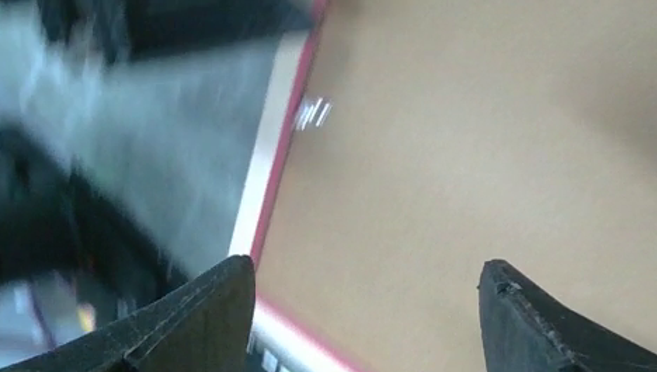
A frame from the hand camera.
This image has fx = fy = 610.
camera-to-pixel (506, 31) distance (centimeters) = 23
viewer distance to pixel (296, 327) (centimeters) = 33
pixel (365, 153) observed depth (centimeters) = 28
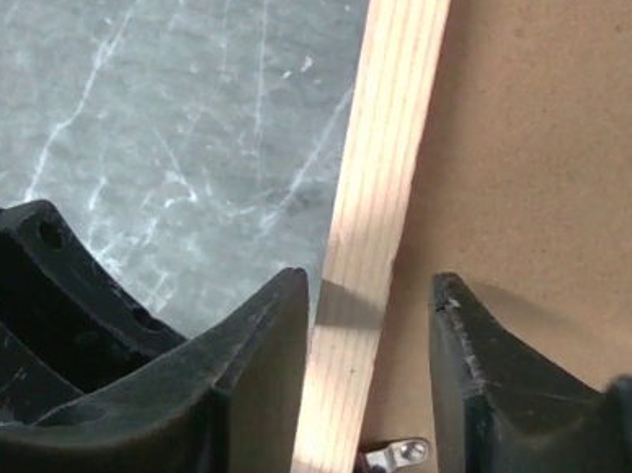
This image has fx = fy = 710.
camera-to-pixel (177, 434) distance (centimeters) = 7
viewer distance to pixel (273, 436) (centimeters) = 10
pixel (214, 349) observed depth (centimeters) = 10
